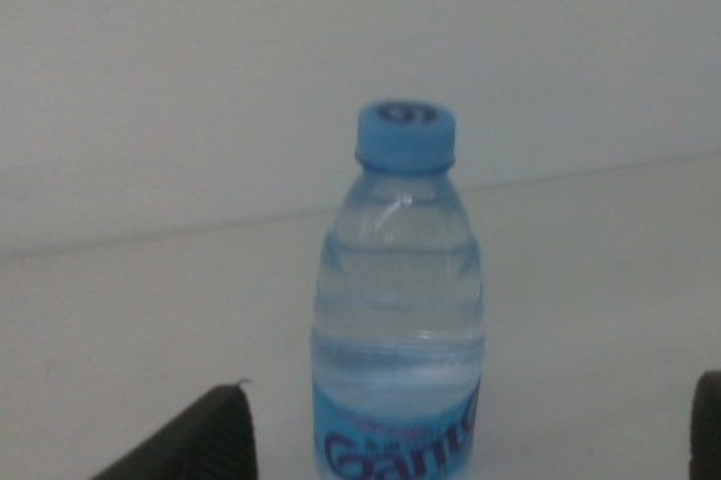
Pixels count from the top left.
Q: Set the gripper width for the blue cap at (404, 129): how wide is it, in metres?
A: 0.022
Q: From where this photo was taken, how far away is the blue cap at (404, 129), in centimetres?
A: 20.8
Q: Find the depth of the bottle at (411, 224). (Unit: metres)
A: 0.224
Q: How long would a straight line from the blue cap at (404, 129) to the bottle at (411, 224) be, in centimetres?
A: 3.2
